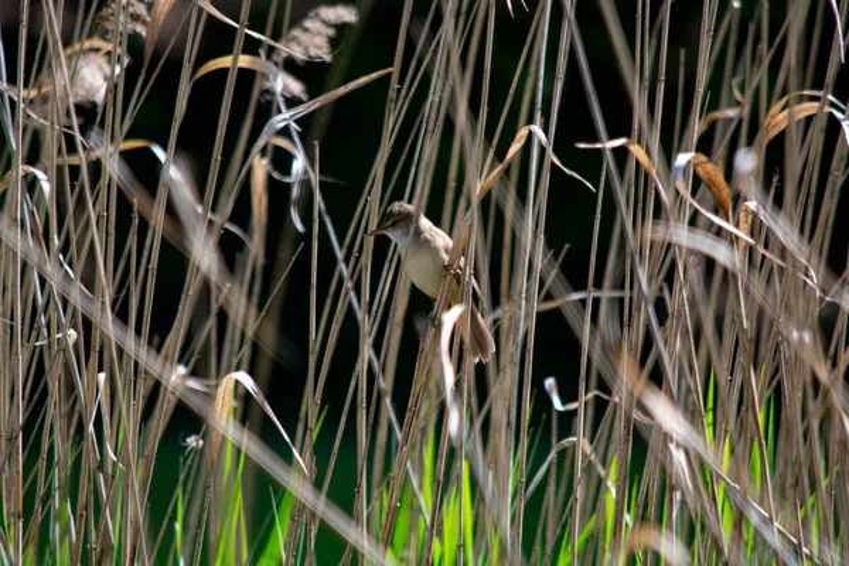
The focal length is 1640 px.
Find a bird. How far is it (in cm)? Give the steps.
Location: (433, 269)
Edge pixels: (391, 204), (491, 355)
Span in the image = √((491 - 391)² + (355 - 204)²) = 181 px
Real span ≈ 16.0 cm
Distance = focal length × real span / span in the image = 1640 × 16.0 / 181 = 145.0 cm
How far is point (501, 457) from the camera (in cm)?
103.8
